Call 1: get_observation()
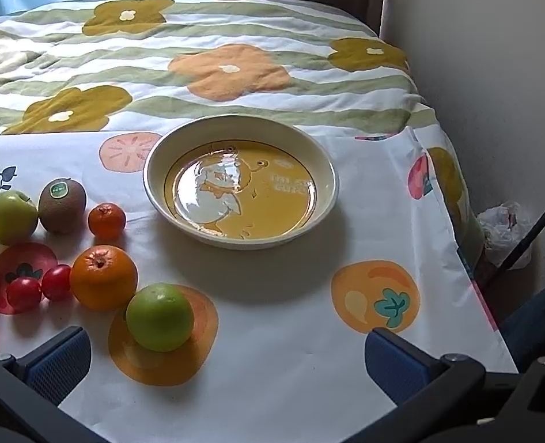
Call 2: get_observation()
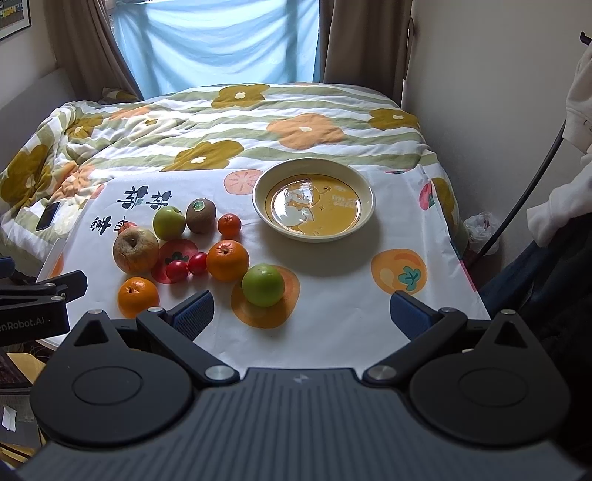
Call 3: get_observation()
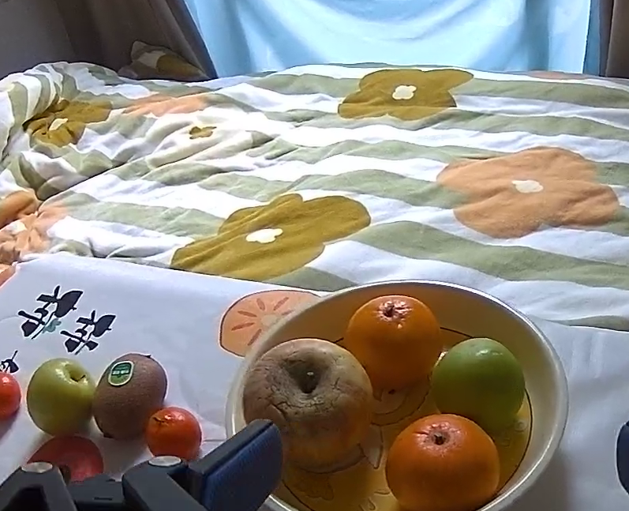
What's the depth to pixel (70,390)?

About 37.3 centimeters

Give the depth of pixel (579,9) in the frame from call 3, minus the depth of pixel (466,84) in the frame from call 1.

33.0 centimeters

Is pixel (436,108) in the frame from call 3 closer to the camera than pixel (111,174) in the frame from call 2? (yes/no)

No

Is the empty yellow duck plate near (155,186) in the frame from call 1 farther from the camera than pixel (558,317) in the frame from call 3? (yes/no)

No

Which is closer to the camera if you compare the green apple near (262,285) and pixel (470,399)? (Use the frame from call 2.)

Pixel (470,399)

